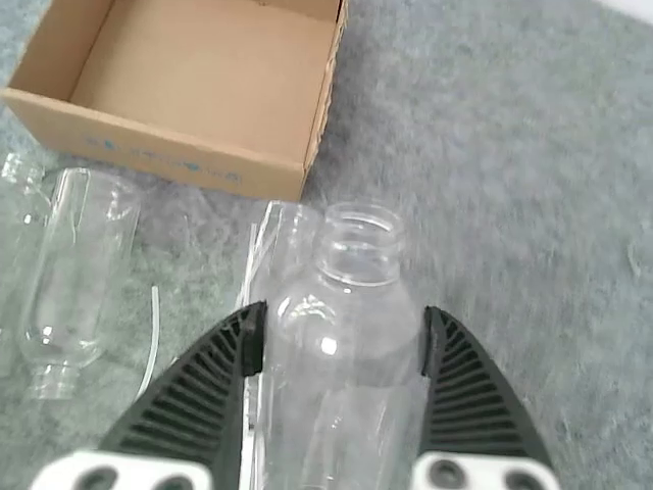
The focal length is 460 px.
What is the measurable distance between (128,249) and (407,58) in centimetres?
22.7

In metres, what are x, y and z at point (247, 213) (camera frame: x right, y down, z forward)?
(-0.054, -0.020, 0.280)

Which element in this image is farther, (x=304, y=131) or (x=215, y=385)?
(x=304, y=131)

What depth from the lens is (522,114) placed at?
12.85 inches

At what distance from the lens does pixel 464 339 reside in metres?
0.117

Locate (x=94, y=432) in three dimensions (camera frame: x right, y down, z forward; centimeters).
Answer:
(-12.3, 9.4, 23.4)

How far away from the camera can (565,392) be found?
269mm

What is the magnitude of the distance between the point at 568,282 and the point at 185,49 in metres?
0.294

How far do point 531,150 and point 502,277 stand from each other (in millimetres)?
96

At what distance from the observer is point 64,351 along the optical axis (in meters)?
0.244

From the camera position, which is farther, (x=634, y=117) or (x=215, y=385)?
(x=634, y=117)

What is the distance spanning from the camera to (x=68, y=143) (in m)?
0.267

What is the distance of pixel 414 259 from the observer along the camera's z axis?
28.5cm

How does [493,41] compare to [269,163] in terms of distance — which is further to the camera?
[493,41]

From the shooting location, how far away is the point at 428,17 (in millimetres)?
342

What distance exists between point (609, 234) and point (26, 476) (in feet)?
1.191

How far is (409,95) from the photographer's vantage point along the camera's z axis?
32.0cm

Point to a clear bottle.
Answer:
[352,307]
